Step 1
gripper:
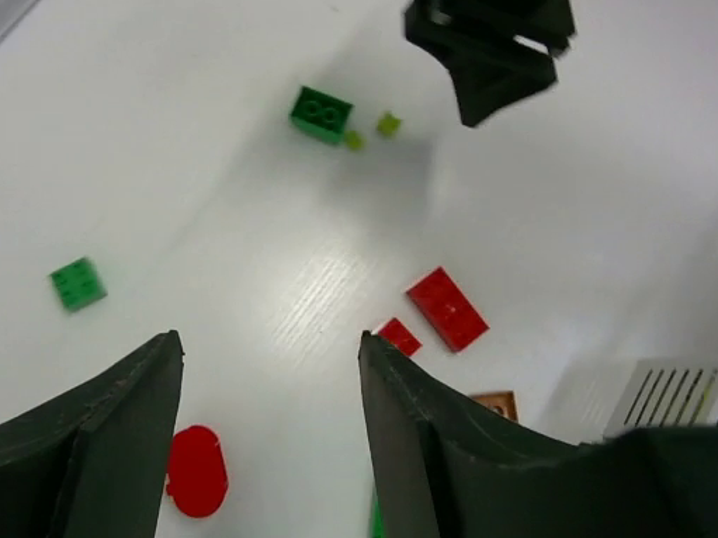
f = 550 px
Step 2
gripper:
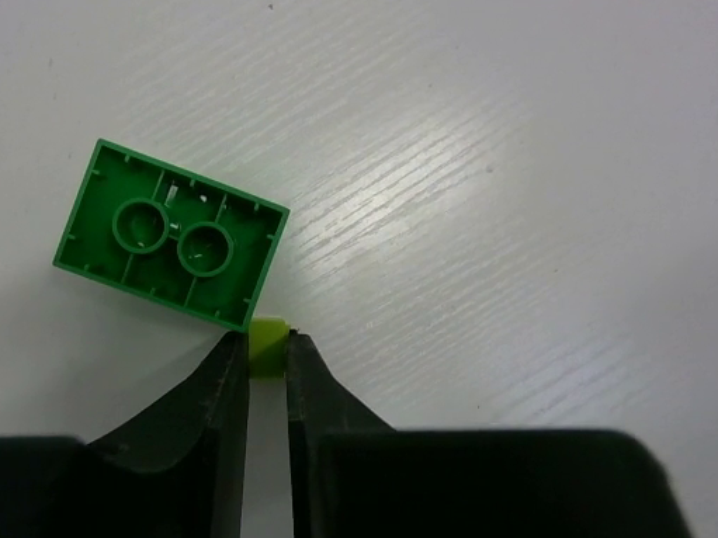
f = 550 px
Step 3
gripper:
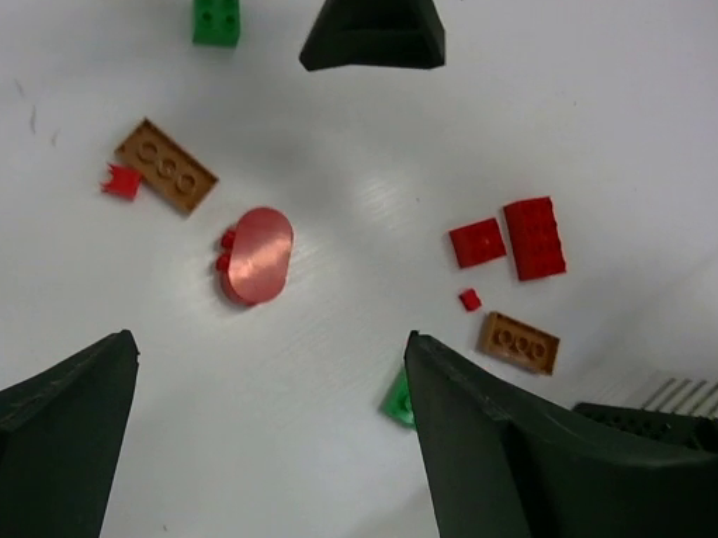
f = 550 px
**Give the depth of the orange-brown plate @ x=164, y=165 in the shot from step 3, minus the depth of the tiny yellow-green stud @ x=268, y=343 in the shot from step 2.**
22.3 centimeters

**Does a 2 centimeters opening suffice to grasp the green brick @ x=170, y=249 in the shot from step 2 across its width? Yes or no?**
no

